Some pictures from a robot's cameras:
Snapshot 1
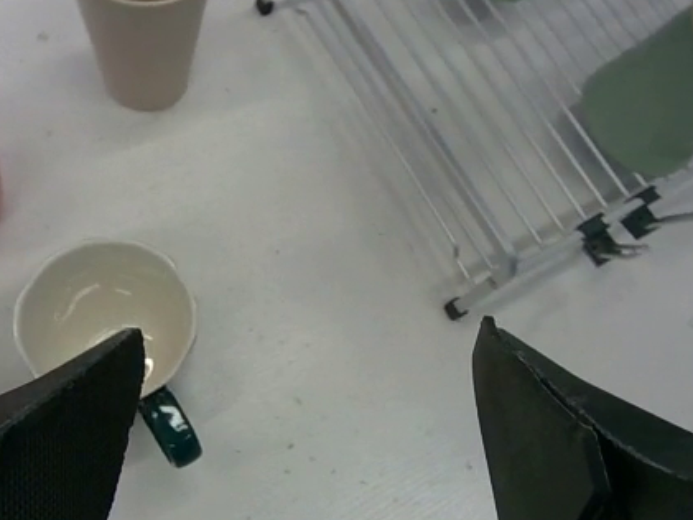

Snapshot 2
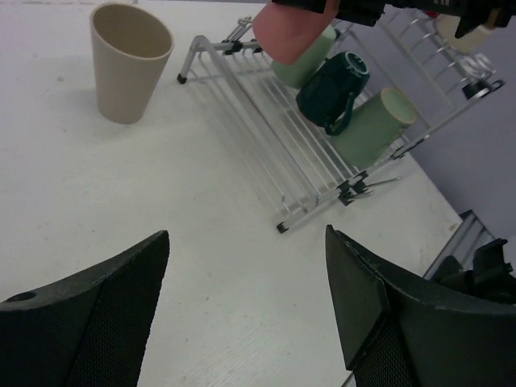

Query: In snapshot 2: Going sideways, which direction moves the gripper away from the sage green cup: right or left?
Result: left
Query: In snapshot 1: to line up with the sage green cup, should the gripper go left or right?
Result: right
